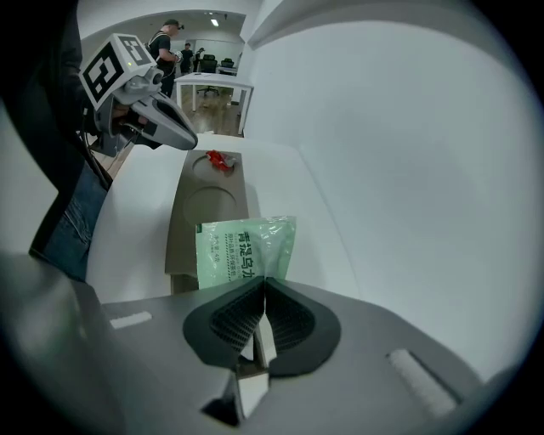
Which is closer: the point at (x=210, y=193), the tray? Not visible? Then just say "missing".
The tray.
Which object has the greater depth, the green packet or the point at (x=199, y=117)? Not visible? Then just say "missing".
The point at (x=199, y=117).
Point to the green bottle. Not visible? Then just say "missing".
missing
